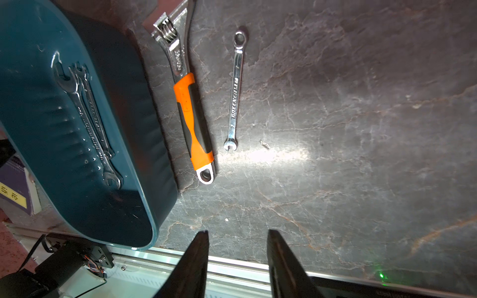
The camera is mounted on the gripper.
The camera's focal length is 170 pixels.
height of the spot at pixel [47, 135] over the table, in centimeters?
Around 3.7 cm.
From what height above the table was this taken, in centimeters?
Around 16.9 cm.
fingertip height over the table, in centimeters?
Around 10.6 cm.
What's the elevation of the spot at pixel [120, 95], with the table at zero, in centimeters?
Around 5.1 cm.
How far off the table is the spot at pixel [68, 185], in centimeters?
Around 4.6 cm.
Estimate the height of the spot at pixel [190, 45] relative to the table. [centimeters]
Around 0.0 cm.
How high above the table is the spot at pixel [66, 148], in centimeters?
Around 2.7 cm.
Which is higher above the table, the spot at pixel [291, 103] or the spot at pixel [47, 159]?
The spot at pixel [47, 159].
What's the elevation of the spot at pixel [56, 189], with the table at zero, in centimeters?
Around 5.7 cm.
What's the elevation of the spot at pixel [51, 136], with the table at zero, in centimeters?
Around 3.5 cm.
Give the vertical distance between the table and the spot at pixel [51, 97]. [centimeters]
Around 1.5 cm.
